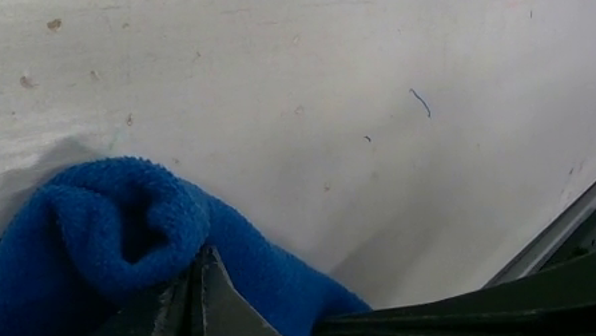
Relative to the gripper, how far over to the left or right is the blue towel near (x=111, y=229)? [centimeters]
left 1.7 cm

